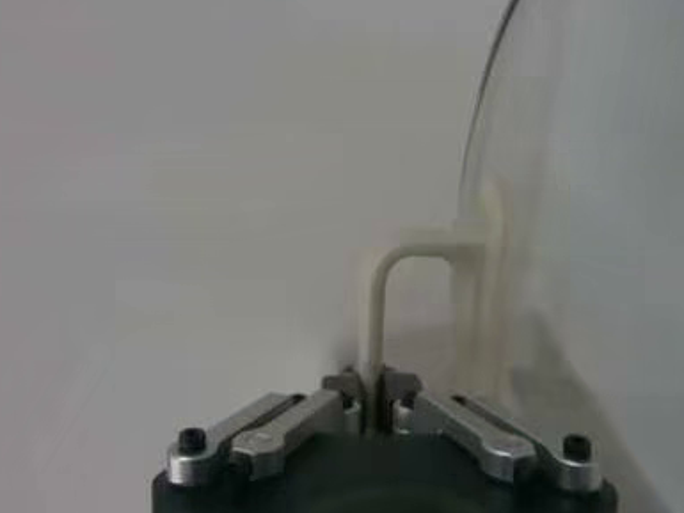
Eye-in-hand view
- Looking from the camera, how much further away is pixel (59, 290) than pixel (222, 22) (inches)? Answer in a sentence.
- It's 3.6in deeper.
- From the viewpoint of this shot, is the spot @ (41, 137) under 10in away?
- no
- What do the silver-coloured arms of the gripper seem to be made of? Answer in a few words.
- Bare metal
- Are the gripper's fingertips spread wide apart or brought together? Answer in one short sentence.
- The fingertips are brought together around the pale bar.
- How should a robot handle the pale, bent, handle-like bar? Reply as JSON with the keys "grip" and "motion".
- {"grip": "hold the straight part of the bar firmly without crushing it", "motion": "move slowly and smoothly, and stop if it resists"}
